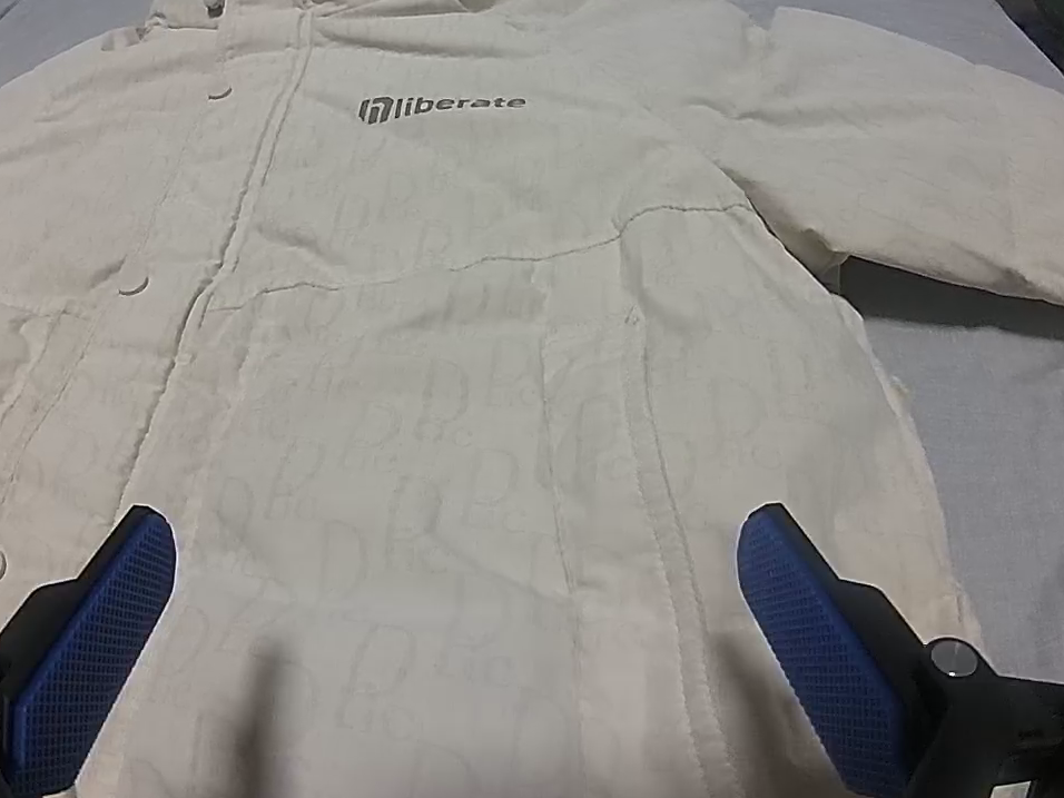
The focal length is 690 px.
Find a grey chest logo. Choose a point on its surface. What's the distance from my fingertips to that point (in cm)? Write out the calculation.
Where the fingertips would meet: pixel (465, 514), depth ~ 12.9 cm
Grey chest logo: pixel (443, 109), depth ~ 31.3 cm
Forward = object depth - fingertip depth = 31.3 - 12.9 = 18.4 cm
Right of the fingertips ~ -0.9 cm
Down from the fingertips ~ -13.9 cm
Straight-line distance = sqrt(forward**2 + right**2 + down**2) = sqrt(18.4**2 + (-0.9)**2 + (-13.9)**2) = 23.1 cm
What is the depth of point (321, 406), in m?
0.208
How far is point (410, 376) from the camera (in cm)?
21.2
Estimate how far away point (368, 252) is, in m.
0.262
